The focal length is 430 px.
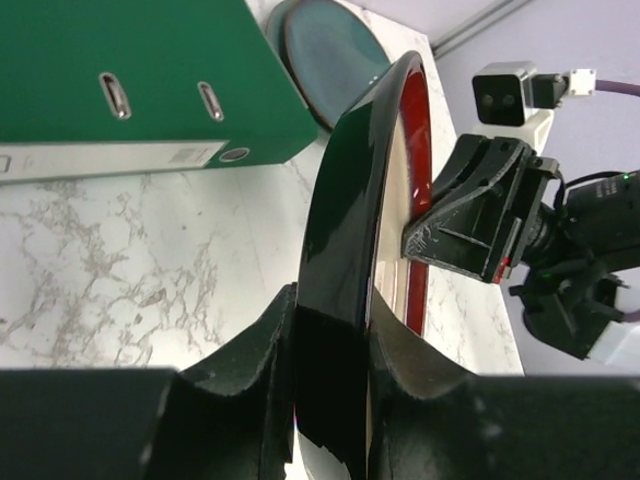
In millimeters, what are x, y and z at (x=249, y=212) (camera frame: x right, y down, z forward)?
(-74, -29, 456)

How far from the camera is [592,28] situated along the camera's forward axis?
2.284 feet

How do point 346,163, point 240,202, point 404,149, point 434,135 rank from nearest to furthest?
1. point 346,163
2. point 404,149
3. point 240,202
4. point 434,135

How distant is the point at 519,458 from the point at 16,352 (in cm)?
35.5

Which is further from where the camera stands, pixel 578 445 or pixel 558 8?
pixel 558 8

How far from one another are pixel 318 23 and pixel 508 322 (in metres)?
0.601

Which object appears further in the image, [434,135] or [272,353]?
[434,135]

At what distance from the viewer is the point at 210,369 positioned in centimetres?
7.6

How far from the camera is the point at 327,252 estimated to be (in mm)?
106

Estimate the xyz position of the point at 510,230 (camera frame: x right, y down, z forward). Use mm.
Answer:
(129, -7, 286)

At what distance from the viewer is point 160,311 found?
1.212 ft

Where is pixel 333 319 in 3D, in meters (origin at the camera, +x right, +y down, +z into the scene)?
(0.003, 0.020, 0.105)

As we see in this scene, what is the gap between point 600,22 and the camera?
0.687 meters

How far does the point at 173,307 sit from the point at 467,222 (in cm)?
25.6

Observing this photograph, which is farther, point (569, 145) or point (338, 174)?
point (569, 145)

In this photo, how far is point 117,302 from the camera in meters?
0.349

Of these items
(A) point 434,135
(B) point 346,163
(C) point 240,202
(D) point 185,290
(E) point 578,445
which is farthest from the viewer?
(A) point 434,135

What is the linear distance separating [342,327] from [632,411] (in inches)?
2.86

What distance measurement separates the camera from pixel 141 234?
0.375m

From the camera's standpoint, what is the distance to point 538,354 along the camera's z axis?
81.9cm

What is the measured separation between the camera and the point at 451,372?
0.240 ft

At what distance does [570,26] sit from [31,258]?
2.792ft

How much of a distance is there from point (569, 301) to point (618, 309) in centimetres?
4.4
